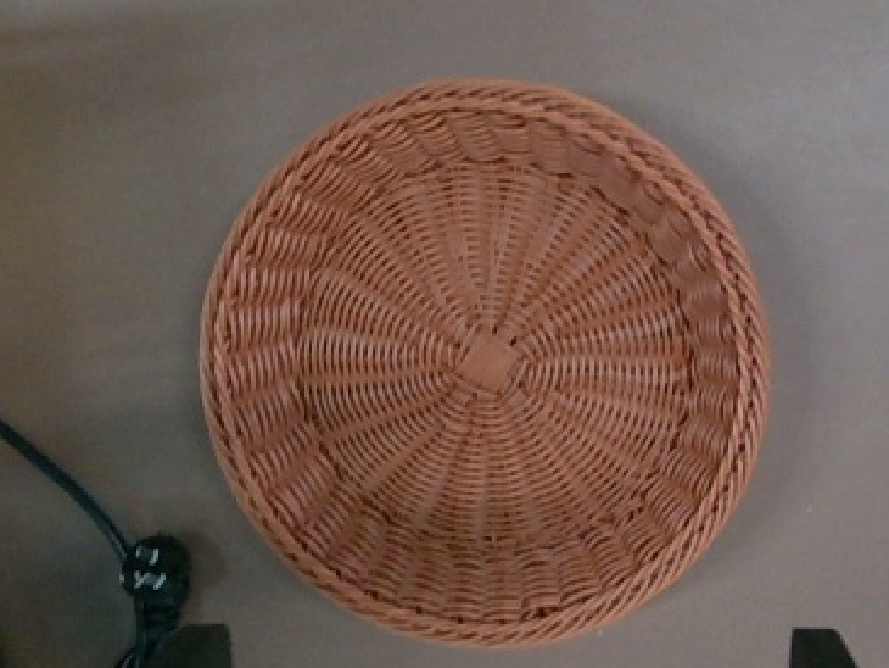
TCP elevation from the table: 0.369 m
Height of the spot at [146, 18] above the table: 0.000 m
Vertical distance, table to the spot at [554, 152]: 0.030 m
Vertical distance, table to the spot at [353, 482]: 0.016 m
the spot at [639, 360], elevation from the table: 0.018 m
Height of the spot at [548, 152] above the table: 0.029 m
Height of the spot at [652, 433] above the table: 0.018 m
